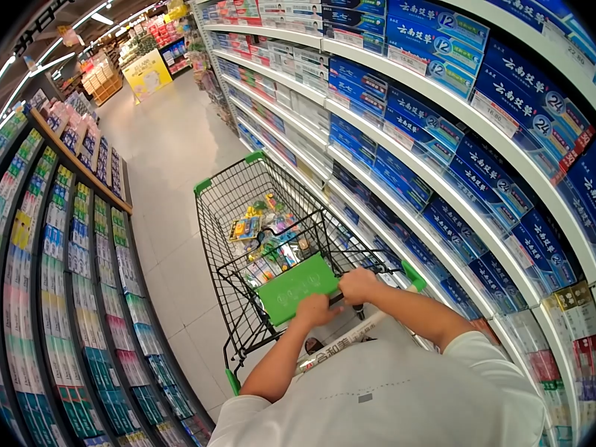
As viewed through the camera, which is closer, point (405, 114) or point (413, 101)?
point (413, 101)

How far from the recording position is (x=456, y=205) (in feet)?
1.632

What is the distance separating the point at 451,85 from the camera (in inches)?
12.56

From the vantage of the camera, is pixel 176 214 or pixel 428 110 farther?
pixel 176 214

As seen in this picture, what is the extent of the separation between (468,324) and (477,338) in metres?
0.075

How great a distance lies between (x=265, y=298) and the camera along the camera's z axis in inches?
29.17

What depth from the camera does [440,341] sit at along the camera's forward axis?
0.294 metres

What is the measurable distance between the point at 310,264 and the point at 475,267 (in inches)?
21.93

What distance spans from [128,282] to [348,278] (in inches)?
65.93

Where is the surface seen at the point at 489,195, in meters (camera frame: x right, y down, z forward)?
(0.446, -0.073, 0.391)

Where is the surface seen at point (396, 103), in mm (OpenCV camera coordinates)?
(252, -315, 492)

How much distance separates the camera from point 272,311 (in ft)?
2.356

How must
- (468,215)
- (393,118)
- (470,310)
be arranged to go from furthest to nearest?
(470,310)
(393,118)
(468,215)

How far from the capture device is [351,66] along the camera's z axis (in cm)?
52.4

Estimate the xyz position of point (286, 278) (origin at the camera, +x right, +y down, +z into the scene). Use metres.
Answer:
(-0.040, 0.190, 0.772)

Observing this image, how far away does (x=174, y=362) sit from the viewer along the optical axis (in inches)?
49.80

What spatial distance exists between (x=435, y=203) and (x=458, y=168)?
0.167 m

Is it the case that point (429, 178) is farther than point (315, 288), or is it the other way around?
point (315, 288)

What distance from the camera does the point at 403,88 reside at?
443mm

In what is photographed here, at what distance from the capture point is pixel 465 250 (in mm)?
548

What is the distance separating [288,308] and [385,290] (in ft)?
1.193

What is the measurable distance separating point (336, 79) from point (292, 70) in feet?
0.772

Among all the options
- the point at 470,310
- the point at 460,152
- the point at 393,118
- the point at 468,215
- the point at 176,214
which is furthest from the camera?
the point at 176,214
